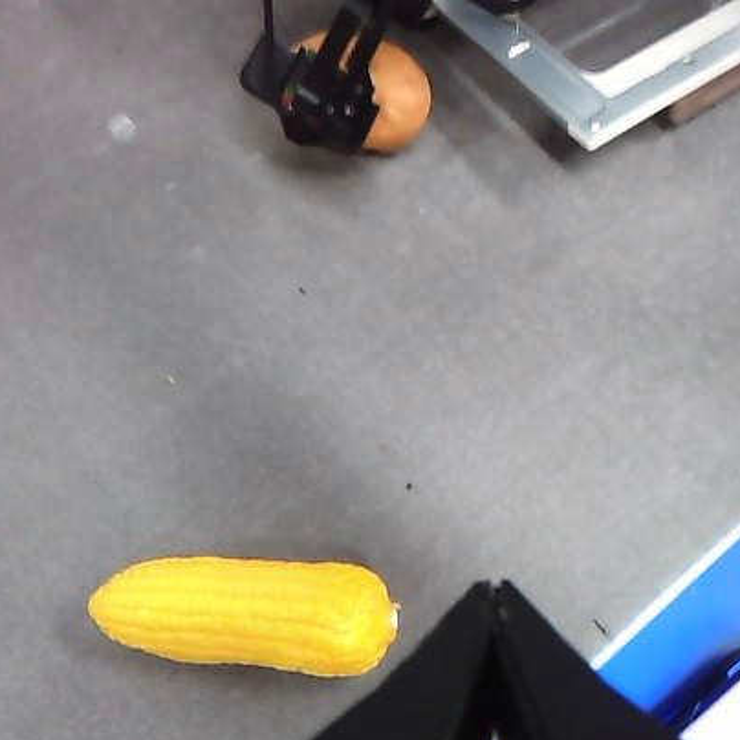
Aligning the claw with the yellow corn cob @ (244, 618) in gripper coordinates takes 4.1 inches to the left and 4.7 inches down.
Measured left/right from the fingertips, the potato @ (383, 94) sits 2.4 inches to the left.
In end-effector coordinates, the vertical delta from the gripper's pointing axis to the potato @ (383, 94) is 3.5 inches up.
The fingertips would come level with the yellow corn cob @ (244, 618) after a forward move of 7.6 inches.
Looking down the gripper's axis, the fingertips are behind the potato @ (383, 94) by 15.8 inches.
